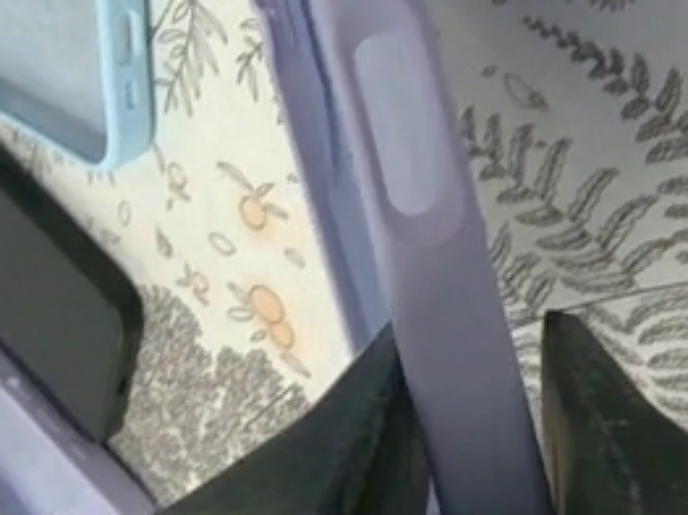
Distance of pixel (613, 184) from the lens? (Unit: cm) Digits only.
18.1
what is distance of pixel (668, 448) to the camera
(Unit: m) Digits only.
0.095
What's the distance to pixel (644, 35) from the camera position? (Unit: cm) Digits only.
16.5
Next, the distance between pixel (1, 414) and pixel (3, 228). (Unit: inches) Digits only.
3.7
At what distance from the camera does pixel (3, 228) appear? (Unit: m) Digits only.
0.333
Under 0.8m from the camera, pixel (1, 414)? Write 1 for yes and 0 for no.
1
